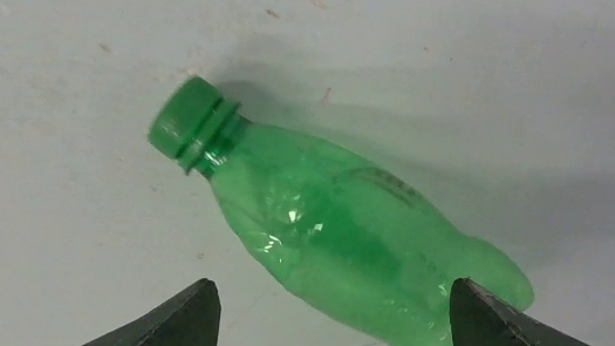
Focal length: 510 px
(1) Would the gripper have to move left to line up with the green cap at (183, 115)?
Solution: Yes
(2) Considering only the image's vertical axis, to reach the green cap at (183, 115), which way does the green bottle at (349, 238) need to move?
Solution: up
(3) Imagine someone sliding the green cap at (183, 115) over to the green bottle at (349, 238). Right or left, in the image?
Solution: right
(4) Can you tell me whether moving the gripper 2.6 cm forward would bring its fingertips beyond the green cap at (183, 115)?
Solution: No
(5) Say the robot moves its gripper 4 cm forward in the direction it's pointing. Would the fingertips end up past where they'd be level with the green bottle at (349, 238)?
Solution: Yes
